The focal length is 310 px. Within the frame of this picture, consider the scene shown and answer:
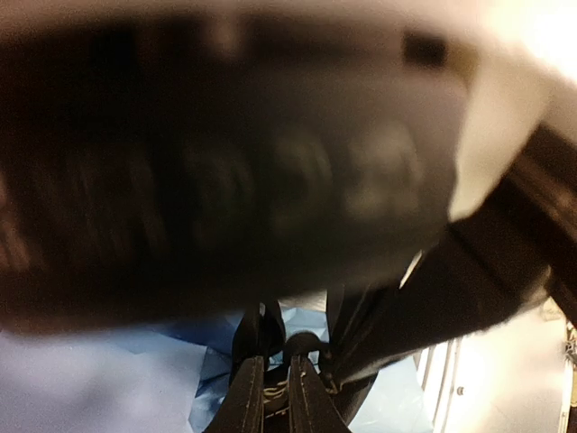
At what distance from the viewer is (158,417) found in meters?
0.102

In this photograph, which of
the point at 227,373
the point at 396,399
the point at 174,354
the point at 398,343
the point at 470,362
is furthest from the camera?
the point at 470,362

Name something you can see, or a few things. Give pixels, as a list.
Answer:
- lettered ribbon (273, 392)

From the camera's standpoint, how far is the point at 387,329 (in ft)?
0.244

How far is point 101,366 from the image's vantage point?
96 mm

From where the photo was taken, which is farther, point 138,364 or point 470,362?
point 470,362

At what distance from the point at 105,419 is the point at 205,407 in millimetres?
55

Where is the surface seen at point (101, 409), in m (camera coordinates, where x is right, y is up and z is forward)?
(-0.070, -0.078, 0.089)

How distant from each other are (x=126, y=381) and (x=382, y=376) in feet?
0.512

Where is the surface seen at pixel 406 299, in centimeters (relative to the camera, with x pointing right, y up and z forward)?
(3.0, -2.2, 6.8)

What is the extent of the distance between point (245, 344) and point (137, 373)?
57mm

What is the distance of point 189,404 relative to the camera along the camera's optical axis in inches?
4.43

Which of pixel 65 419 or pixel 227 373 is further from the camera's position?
pixel 227 373

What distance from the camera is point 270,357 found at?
155mm

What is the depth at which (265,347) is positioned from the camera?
0.149 meters

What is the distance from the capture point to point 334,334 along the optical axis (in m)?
0.099

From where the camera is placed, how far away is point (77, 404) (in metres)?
0.083
